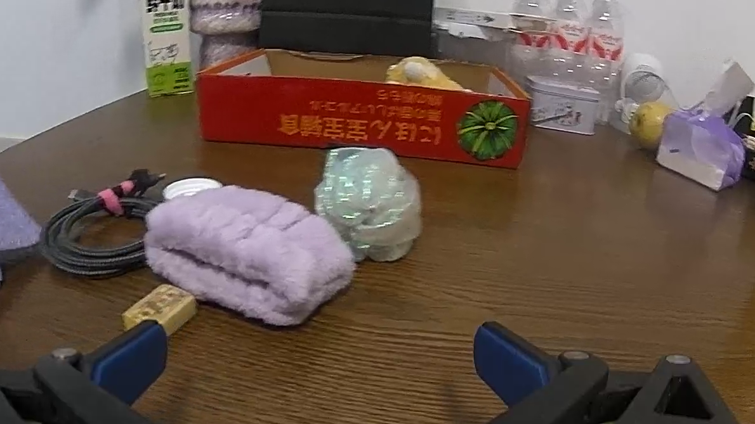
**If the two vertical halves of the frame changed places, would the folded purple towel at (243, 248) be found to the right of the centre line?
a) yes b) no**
a

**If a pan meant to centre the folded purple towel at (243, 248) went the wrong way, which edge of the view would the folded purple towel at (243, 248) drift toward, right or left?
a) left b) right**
a

